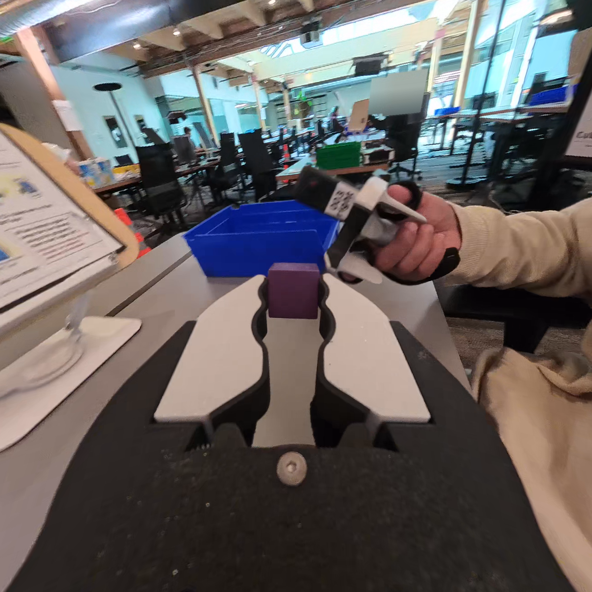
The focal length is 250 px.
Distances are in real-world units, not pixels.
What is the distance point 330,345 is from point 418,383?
2.8 centimetres

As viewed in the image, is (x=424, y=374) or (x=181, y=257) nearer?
(x=424, y=374)

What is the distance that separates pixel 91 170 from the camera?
2.248m

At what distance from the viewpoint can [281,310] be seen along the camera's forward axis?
5.09 inches

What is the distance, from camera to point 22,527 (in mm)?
214

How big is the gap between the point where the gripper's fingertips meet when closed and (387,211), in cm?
13.0

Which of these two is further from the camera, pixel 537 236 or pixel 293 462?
pixel 537 236

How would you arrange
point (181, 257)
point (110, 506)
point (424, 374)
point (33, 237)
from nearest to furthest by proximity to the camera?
point (110, 506)
point (424, 374)
point (33, 237)
point (181, 257)

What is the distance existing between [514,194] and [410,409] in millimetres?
3670

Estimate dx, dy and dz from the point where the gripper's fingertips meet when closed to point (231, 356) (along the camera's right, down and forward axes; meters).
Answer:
(-0.019, 0.029, -0.065)

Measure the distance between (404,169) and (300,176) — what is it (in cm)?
430.5

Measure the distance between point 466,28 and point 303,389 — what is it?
7951 mm

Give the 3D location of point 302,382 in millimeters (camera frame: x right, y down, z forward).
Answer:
(8, 103, 294)

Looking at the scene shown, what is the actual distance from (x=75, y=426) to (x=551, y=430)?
1.818 feet

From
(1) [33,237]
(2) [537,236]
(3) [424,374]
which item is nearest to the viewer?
(3) [424,374]

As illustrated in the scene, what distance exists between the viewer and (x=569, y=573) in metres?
0.199

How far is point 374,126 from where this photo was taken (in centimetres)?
299.3

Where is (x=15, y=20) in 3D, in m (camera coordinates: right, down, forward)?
(-3.687, -3.622, 3.262)

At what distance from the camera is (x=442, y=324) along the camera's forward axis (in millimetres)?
339

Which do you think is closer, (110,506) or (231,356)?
(110,506)

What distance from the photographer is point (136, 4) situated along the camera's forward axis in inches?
133.63

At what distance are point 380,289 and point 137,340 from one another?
0.414m

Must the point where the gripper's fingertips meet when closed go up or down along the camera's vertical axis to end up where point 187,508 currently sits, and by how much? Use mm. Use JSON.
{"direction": "down", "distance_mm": 47}

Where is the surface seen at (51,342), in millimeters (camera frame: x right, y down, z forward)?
(-422, 80, 430)

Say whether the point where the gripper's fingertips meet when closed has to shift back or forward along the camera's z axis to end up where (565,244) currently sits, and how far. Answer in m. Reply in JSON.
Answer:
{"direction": "forward", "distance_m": 0.192}

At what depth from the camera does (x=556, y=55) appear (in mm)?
3916

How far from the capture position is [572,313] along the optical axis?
1.241ft
